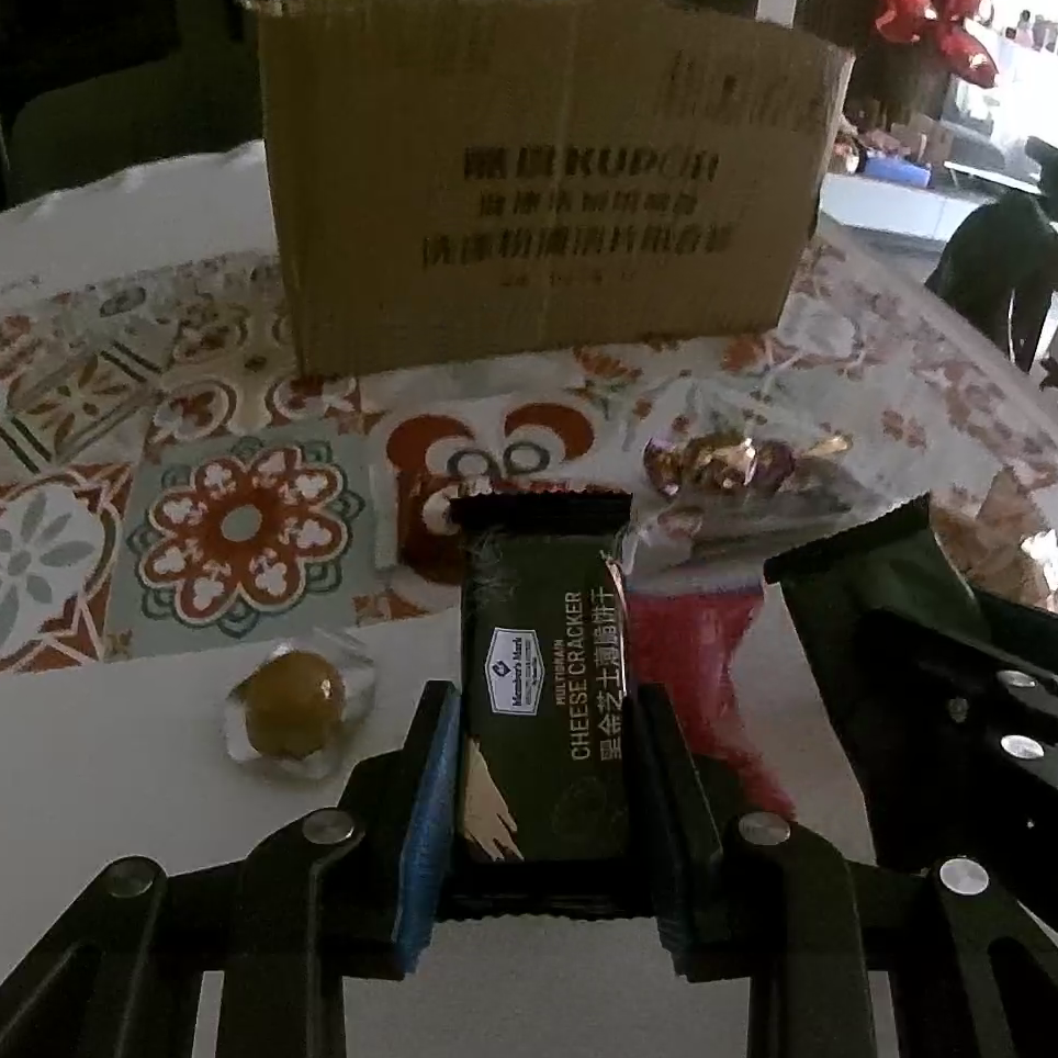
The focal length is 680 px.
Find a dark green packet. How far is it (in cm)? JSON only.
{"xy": [542, 596], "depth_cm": 13.4}
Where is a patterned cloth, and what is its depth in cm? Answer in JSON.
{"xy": [103, 472], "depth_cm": 21.9}
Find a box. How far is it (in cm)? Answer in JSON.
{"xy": [499, 169], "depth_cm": 21.3}
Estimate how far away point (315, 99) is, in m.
0.173
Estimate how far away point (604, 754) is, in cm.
11.2
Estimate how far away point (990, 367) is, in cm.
32.3
